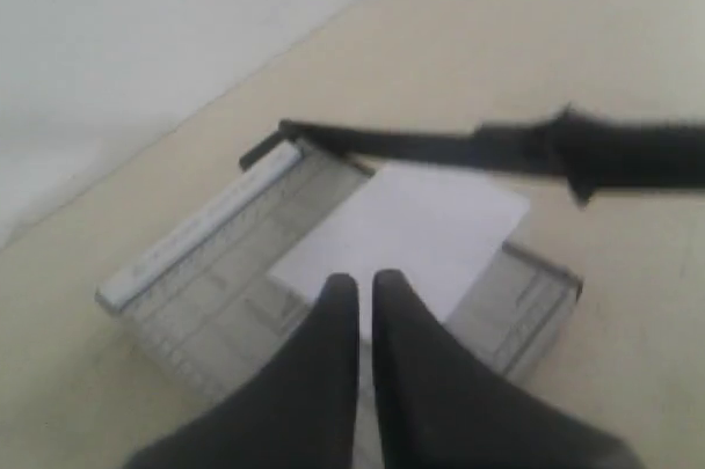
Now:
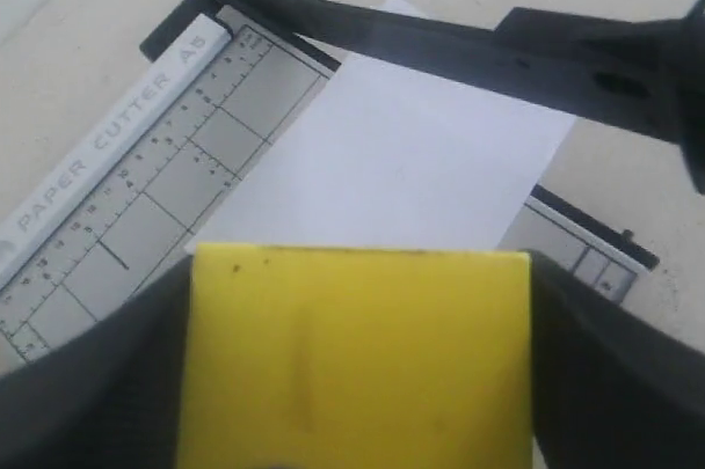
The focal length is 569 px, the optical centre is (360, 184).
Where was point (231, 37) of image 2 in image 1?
[302, 156]
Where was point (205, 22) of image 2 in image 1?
[286, 146]
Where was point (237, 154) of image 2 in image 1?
[301, 223]
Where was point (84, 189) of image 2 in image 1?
[197, 240]
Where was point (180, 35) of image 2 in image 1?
[268, 153]
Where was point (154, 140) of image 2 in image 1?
[245, 214]
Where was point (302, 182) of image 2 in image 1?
[346, 240]
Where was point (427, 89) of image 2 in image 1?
[430, 190]
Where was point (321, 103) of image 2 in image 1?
[360, 195]
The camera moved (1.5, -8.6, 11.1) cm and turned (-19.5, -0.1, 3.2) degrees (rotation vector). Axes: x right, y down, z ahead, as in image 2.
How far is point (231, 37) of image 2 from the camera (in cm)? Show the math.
Match in image 1: (302, 156)
Lens distortion: small
Without the rotation = (302, 156) rotated by (19.5, 0.1, -3.2) degrees = (291, -46)
Parallax in y = -46 - 37 = -83 px
Pixels from centre = -46 - 184 = -230 px
Depth = (focal length × move down - pixels from centre × move ahead) / parallax = (569 × (-8.6) - (-230) × 11.1) / (-83) = (-4893.4 - (-2553)) / (-83) = -2340.4 / (-83) = 28.2 cm
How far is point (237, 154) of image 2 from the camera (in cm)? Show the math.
Match in image 1: (301, 223)
Lens distortion: small
Without the rotation = (301, 223) rotated by (19.5, 0.1, -3.2) degrees = (297, 29)
Parallax in y = 29 - 154 = -125 px
Pixels from centre = 29 - 184 = -155 px
Depth = (focal length × move down - pixels from centre × move ahead) / parallax = (569 × (-8.6) - (-155) × 11.1) / (-125) = (-4893.4 - (-1720.5)) / (-125) = -3172.9 / (-125) = 25.4 cm
